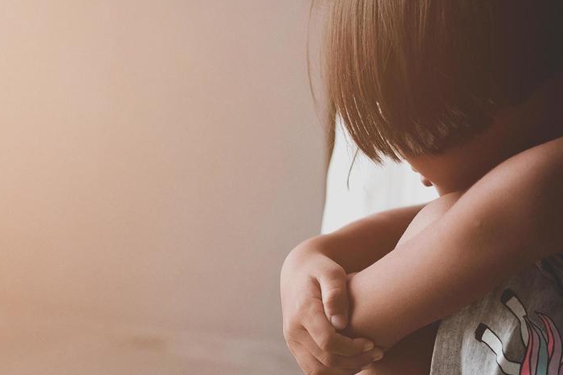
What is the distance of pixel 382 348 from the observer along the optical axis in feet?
2.65

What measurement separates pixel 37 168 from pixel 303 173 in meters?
0.64

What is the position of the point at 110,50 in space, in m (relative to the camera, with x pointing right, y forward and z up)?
(-0.35, 2.16, 0.28)

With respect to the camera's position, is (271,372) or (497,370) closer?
(497,370)

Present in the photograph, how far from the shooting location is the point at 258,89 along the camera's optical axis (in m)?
2.01

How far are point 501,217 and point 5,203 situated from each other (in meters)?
1.75

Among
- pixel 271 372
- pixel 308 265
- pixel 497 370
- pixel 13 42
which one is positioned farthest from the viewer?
pixel 13 42

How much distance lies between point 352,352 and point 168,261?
51.9 inches

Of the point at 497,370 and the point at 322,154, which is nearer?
the point at 497,370

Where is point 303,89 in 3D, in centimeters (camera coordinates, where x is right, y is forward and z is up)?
(4, 197, 19)

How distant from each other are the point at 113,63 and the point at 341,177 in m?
1.02

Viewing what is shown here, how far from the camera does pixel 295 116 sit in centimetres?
198

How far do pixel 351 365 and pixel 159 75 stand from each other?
1374mm

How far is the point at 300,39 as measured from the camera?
1971 mm

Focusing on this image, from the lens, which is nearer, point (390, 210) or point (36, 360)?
point (390, 210)

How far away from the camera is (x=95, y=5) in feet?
7.09

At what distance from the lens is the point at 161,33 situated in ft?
6.87

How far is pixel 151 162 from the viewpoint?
2110 mm

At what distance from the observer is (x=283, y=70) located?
6.52ft

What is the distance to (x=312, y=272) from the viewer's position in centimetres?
87

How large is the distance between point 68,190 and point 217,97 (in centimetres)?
41

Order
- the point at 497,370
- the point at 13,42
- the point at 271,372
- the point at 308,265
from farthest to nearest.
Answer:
1. the point at 13,42
2. the point at 271,372
3. the point at 308,265
4. the point at 497,370

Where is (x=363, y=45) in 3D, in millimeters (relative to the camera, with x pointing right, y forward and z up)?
(65, 824, 113)
